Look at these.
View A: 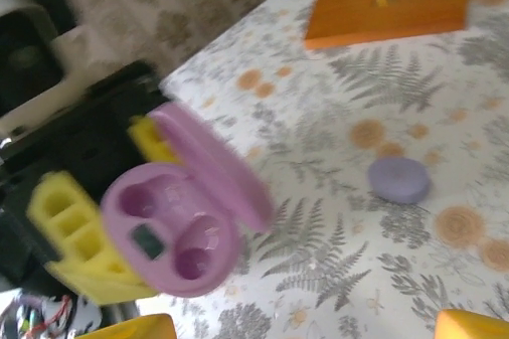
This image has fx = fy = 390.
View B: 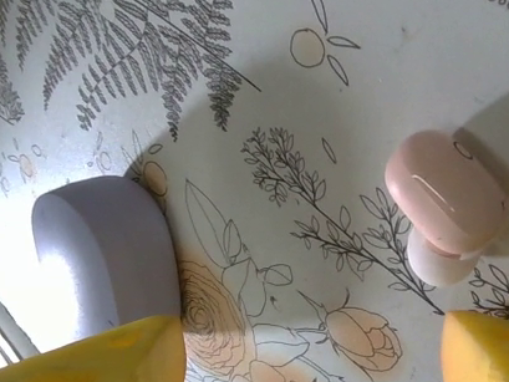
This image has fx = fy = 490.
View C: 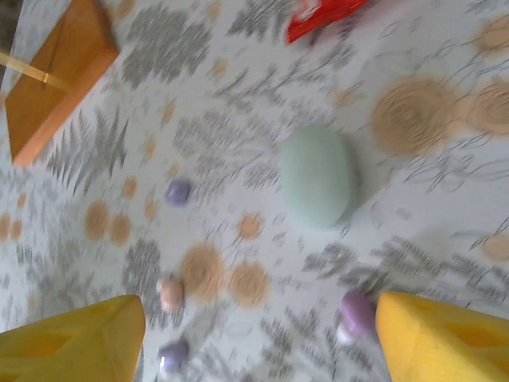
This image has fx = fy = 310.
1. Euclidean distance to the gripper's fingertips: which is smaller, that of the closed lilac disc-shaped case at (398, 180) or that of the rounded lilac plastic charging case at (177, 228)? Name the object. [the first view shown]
the rounded lilac plastic charging case
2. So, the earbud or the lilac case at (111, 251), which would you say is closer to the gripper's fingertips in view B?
the earbud
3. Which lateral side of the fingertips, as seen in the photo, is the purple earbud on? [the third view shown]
right
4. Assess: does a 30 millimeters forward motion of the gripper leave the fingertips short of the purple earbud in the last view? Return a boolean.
true
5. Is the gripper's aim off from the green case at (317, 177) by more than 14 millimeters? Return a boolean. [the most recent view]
true
